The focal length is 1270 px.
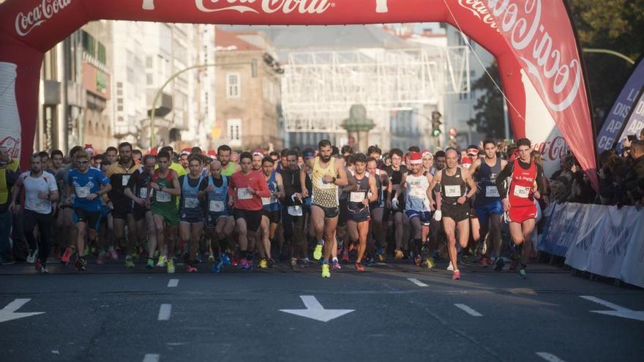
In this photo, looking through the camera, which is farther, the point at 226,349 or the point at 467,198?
the point at 467,198

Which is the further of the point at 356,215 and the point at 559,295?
the point at 356,215

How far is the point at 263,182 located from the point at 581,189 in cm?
491

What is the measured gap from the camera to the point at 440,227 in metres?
19.2

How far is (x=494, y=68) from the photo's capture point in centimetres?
6191

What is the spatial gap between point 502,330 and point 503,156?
13.7 meters

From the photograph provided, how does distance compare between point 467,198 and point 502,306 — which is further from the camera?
point 467,198

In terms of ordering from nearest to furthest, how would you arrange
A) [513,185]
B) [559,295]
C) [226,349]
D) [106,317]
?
[226,349], [106,317], [559,295], [513,185]

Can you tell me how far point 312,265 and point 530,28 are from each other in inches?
197

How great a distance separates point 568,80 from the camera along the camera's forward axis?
62.1ft

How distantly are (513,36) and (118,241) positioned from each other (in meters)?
7.76

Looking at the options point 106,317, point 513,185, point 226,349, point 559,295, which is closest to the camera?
point 226,349

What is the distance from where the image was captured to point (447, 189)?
17766 millimetres

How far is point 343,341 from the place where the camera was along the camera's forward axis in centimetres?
1044

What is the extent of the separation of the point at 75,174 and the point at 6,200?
1.72 m

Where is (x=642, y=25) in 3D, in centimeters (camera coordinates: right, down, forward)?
(985, -476, 3891)

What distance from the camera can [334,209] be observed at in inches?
702

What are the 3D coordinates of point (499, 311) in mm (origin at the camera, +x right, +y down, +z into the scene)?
(1811, 1330, 12938)

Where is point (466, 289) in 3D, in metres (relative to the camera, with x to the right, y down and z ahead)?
(1.76, 1.32, 15.45)

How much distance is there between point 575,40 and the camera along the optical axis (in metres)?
18.9

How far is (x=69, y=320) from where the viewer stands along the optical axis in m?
11.9

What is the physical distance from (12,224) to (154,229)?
12.2ft

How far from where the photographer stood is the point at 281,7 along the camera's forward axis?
66.8ft
